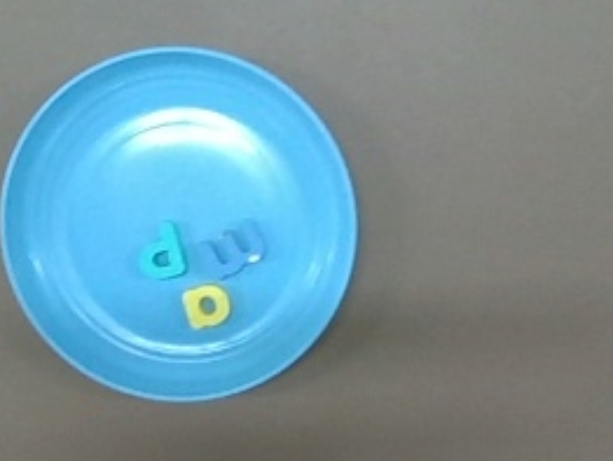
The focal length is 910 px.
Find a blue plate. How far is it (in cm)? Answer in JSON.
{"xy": [178, 218], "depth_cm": 52.0}
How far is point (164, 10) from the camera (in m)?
0.506
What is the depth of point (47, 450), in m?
0.548
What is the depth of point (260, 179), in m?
0.517
